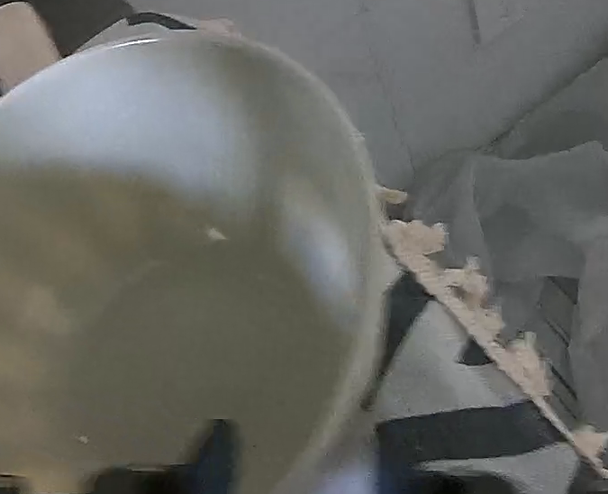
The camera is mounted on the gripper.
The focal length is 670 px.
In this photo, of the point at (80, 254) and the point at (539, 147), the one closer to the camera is the point at (80, 254).
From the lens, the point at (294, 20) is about 510 mm away.
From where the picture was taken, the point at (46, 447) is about 175 mm away.
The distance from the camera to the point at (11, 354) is 178 mm.
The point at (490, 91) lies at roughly 701 mm from the camera.
